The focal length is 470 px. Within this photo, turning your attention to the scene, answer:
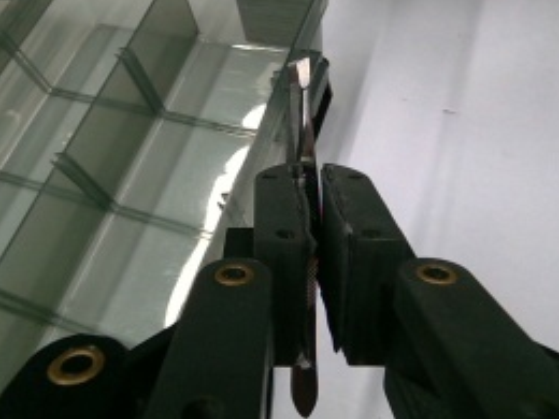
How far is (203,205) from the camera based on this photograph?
188mm

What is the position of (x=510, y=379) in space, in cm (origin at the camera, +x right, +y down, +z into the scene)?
(2.6, 1.9, 5.4)

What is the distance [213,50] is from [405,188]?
113 mm

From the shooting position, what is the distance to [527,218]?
0.549 ft

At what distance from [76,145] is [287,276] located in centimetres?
11.6

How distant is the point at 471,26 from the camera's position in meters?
0.208

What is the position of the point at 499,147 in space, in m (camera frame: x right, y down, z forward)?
(0.085, -0.024, 0.181)

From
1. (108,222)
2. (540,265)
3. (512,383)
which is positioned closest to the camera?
(512,383)

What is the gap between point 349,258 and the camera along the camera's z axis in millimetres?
80

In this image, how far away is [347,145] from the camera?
0.191m

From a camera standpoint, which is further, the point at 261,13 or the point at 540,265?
the point at 261,13

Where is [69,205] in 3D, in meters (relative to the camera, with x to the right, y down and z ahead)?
(-0.076, -0.002, 0.168)

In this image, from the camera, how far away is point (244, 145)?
0.646ft

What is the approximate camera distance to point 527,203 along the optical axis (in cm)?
17.0

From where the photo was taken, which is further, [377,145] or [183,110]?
[183,110]

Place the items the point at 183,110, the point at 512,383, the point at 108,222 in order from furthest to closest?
the point at 183,110, the point at 108,222, the point at 512,383

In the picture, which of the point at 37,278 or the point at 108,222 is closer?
the point at 37,278

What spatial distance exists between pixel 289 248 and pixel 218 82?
152mm

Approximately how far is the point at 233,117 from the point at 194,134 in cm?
1.8

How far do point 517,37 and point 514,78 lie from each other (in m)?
0.023

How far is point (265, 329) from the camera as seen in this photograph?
0.202ft

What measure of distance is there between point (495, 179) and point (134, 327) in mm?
145

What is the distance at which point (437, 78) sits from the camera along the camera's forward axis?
199 mm
